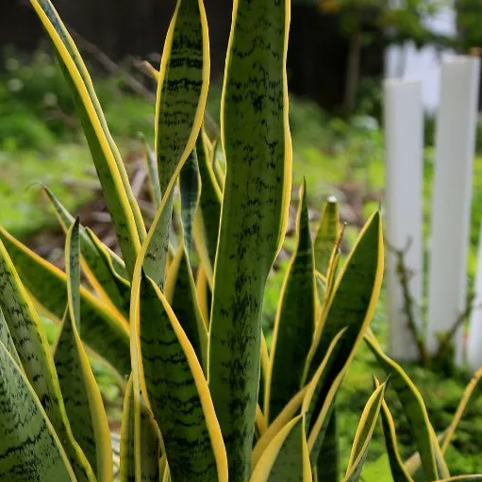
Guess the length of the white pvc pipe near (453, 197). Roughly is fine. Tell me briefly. Tip to tip, the white pvc pipe near (453, 197) measures about 0.6 m.
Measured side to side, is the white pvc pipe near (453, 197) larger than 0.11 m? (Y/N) N
